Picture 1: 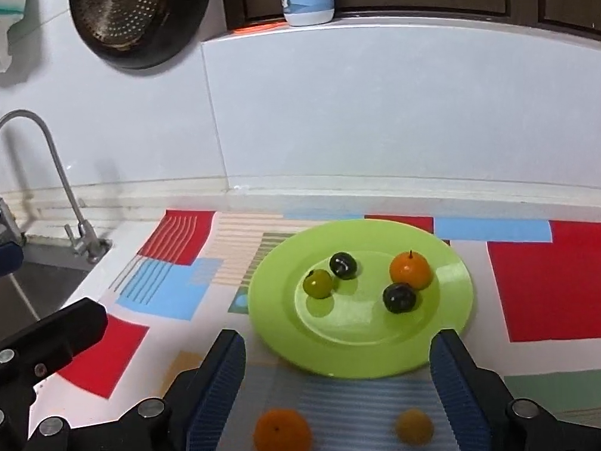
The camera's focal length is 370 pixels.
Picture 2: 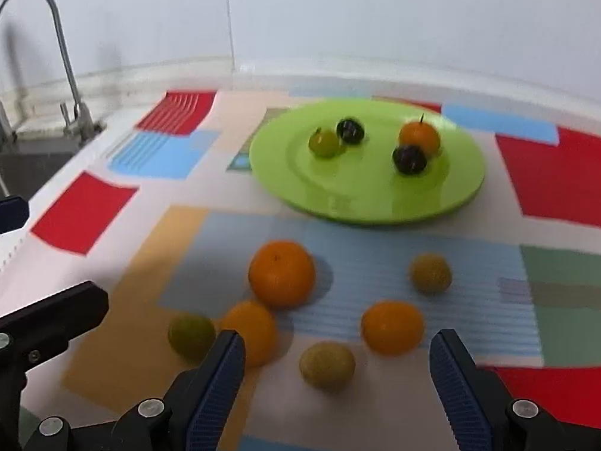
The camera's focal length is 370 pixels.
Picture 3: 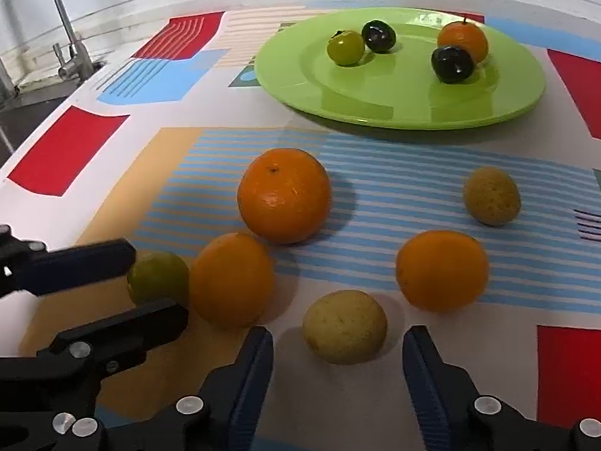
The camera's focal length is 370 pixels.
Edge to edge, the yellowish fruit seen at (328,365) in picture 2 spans 2.9 cm.
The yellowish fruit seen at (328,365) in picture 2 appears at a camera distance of 17.5 cm.
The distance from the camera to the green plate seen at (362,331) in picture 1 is 32.6 cm.
